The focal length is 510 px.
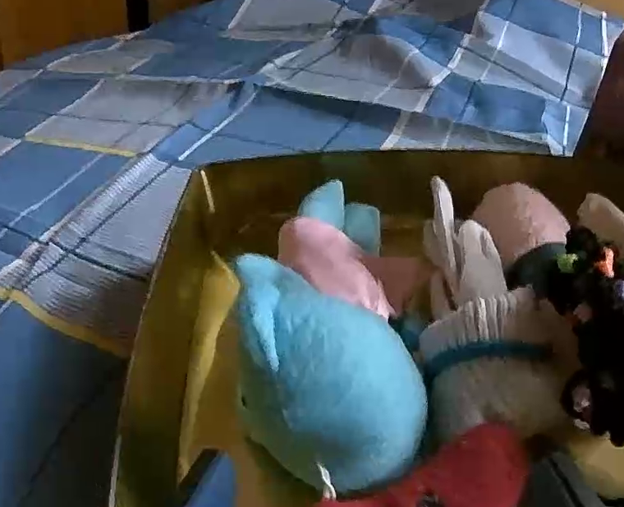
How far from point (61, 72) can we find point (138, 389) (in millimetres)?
575

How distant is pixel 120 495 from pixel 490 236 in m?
0.178

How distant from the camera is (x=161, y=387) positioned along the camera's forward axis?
179mm

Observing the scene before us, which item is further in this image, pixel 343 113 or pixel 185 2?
pixel 185 2

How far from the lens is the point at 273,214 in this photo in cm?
27.6

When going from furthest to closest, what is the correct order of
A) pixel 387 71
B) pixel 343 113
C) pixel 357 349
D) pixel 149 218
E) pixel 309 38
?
pixel 309 38, pixel 387 71, pixel 343 113, pixel 149 218, pixel 357 349

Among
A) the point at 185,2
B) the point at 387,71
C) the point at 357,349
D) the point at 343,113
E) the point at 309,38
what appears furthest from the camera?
the point at 185,2

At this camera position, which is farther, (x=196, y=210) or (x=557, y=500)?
(x=196, y=210)

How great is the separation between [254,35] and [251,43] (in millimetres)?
41

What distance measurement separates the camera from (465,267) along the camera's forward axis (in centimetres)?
19.3

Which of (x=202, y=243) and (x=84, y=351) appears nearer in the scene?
(x=84, y=351)

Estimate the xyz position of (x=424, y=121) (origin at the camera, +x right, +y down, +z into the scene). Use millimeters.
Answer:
(87, -108, 389)

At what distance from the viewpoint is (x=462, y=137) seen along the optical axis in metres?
0.369

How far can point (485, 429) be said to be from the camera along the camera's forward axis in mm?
150

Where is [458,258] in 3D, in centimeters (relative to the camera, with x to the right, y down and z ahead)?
(5.9, 0.1, 19.8)

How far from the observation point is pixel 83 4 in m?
0.895

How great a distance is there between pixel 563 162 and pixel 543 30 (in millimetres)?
424

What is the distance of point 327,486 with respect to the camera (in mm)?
135

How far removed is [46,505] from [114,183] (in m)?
0.235

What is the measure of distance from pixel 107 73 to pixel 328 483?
0.555m

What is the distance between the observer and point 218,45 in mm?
595

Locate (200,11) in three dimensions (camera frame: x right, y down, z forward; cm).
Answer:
(-17.8, -37.2, 69.9)

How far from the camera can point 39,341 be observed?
9.15 inches
